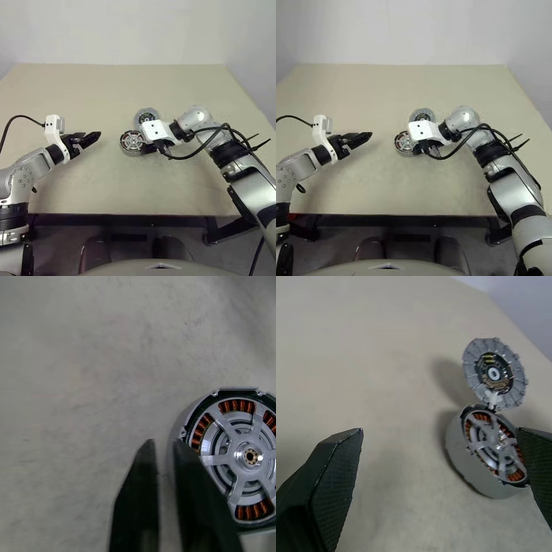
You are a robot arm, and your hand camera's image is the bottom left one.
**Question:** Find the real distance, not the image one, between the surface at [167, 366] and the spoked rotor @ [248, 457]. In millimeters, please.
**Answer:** roughly 78 mm

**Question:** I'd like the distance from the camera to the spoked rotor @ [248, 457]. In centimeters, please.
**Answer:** 11.8 cm or so.

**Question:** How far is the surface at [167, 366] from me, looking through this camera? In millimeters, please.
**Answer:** I'd estimate 157 mm.

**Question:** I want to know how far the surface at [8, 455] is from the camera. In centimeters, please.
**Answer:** Around 12.0 cm.

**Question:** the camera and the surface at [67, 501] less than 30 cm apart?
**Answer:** yes

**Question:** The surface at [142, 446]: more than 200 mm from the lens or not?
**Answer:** no

